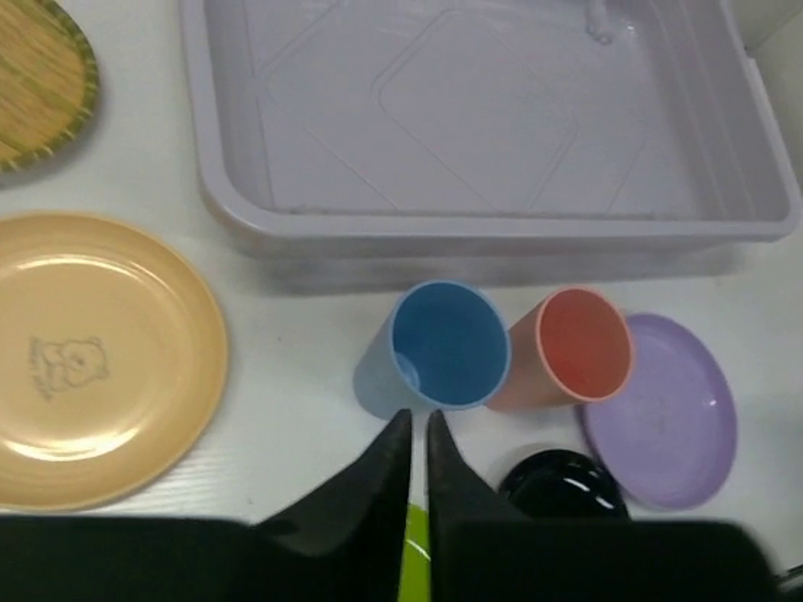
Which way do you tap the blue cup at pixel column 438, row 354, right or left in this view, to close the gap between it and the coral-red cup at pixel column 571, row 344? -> right
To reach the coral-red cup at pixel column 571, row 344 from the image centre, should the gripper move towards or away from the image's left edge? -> away from
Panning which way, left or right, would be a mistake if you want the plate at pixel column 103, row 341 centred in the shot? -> right
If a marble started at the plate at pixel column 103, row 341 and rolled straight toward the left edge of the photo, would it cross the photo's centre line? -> no
